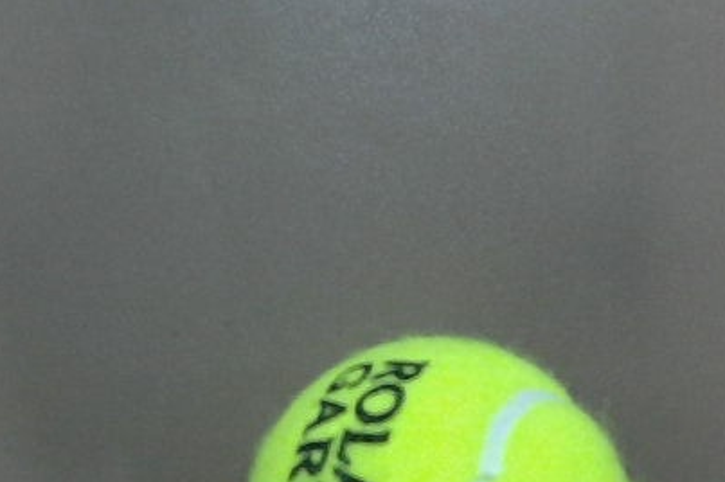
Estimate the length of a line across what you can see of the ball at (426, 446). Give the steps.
Real span ≈ 5.9 cm
Edges: (259, 446), (612, 446)
Span in pixels = 612 - 259 = 353 px
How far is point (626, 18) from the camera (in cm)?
20.0
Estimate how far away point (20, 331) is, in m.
0.178
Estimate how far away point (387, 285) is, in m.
0.185
